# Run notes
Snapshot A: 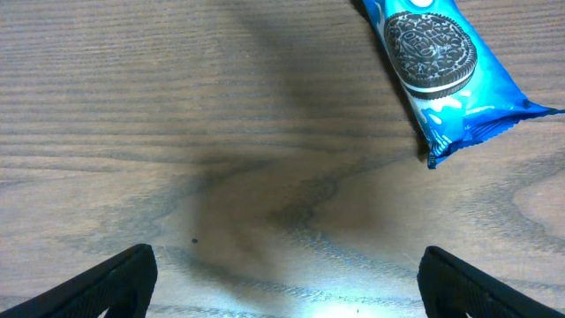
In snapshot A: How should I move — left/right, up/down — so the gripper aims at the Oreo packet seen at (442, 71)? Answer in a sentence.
Centering the claw on the Oreo packet seen at (442, 71) means moving it 7.1 centimeters to the right and 5.1 centimeters up.
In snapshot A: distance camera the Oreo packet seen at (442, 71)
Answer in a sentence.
The Oreo packet seen at (442, 71) sits 12.7 centimeters from the camera.
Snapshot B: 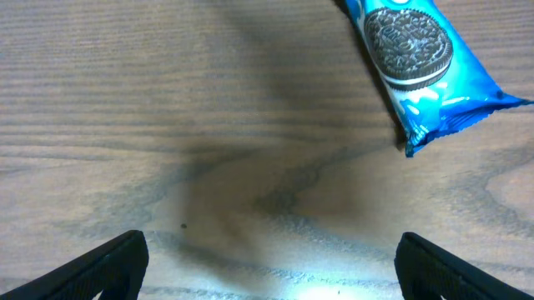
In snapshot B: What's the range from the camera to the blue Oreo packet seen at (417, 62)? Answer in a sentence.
From where the picture was taken, the blue Oreo packet seen at (417, 62) is about 12.6 centimeters away.
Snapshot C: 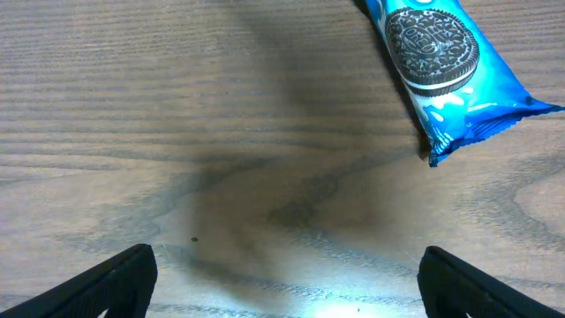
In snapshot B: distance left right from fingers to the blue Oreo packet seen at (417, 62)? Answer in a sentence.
Centering the tool tip on the blue Oreo packet seen at (417, 62) calls for a sideways translation of 7.0 centimeters to the right.
